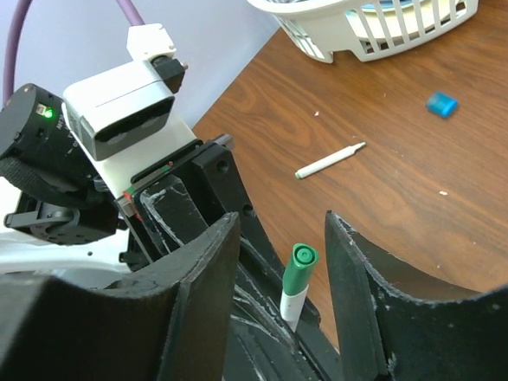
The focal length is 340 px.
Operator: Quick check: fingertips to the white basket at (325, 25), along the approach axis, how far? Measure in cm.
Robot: About 37.1 cm
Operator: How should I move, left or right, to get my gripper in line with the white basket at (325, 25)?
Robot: Right
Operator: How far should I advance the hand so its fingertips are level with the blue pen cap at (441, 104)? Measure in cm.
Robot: About 27.1 cm
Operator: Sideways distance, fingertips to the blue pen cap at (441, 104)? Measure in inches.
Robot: 8.1 in right
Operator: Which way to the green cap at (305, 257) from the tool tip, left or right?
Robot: Right
